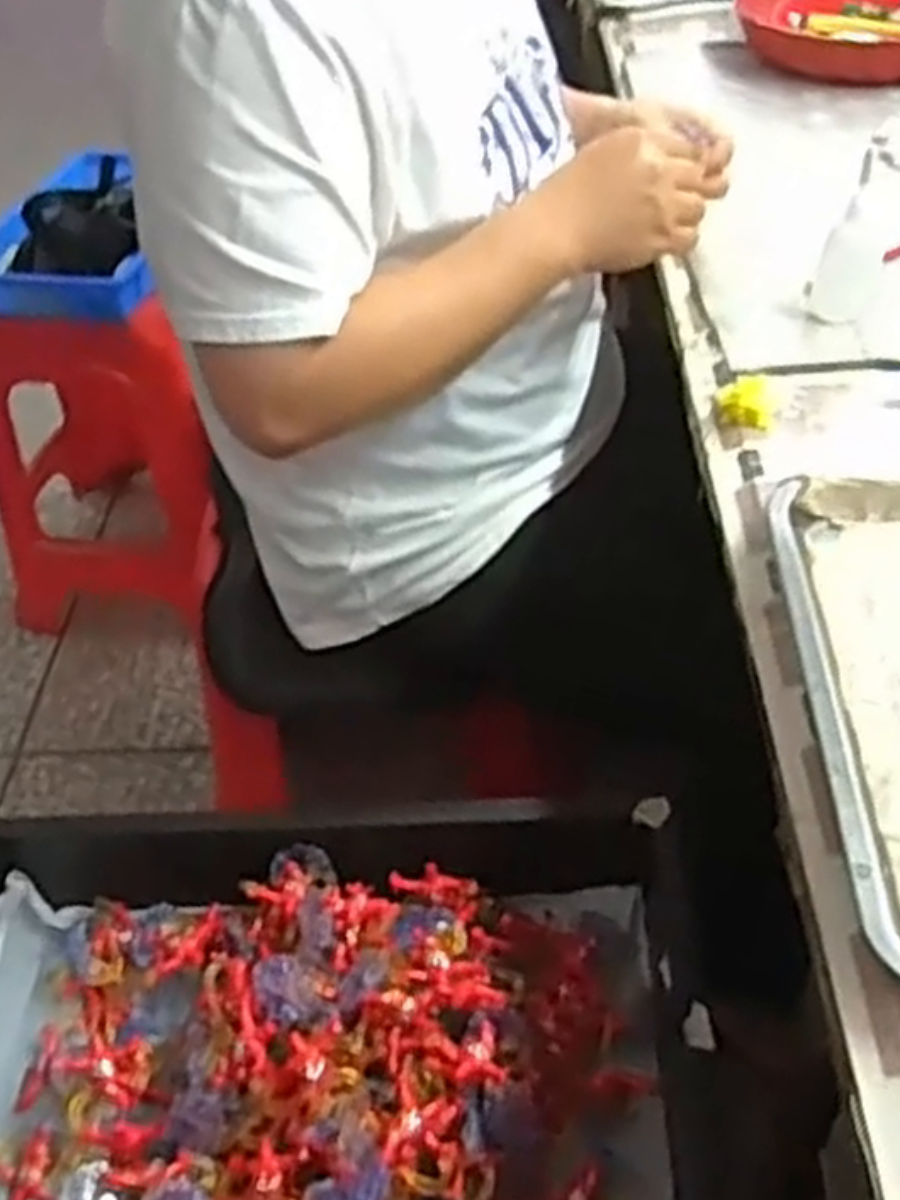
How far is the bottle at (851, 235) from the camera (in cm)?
79.4
